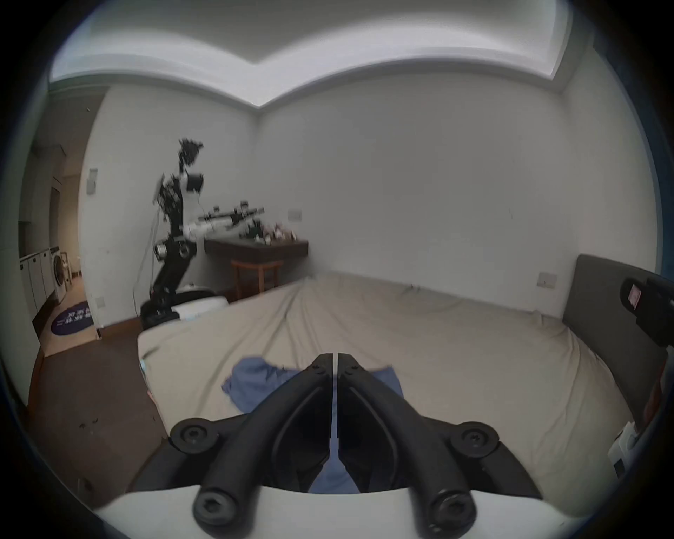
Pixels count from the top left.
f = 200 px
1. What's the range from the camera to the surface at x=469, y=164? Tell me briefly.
It's 1055mm away.
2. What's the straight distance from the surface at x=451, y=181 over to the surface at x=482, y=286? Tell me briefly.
roughly 766mm
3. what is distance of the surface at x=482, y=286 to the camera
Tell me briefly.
Looks like 1162mm.
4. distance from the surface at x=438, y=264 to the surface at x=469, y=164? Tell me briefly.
approx 761mm
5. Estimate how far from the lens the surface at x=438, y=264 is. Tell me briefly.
Its depth is about 1305mm.
